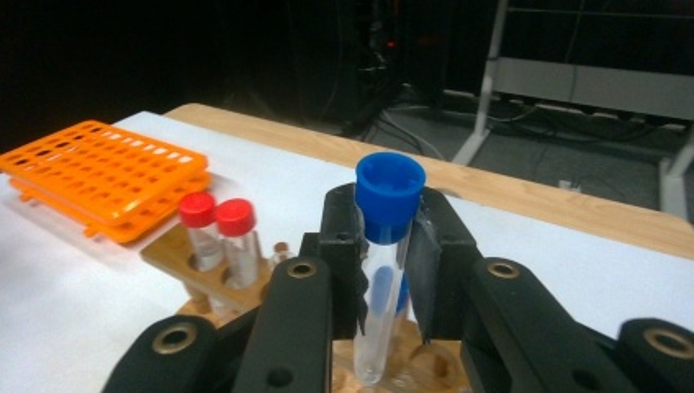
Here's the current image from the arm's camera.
1. Looking at this photo, what's the depth of pixel [120, 246]?
Depth: 0.36 meters.
2. Pixel [306, 121] vs pixel [534, 179], which is nearer the lens?
That's pixel [534, 179].
3. Work out how far pixel [261, 71] is from the camera's viewpoint.
The depth is 1.65 meters.
4. How far back from the lens is pixel [319, 69]?
About 1.58 meters from the camera.
5. Find the distance between pixel [534, 179] and pixel [120, 246].
About 1.49 meters.
6. What's the camera's distance to pixel [182, 131]?
Maybe 0.57 meters.
7. Could you estimate how far pixel [508, 102] is from the camera?
It's about 2.03 meters away.
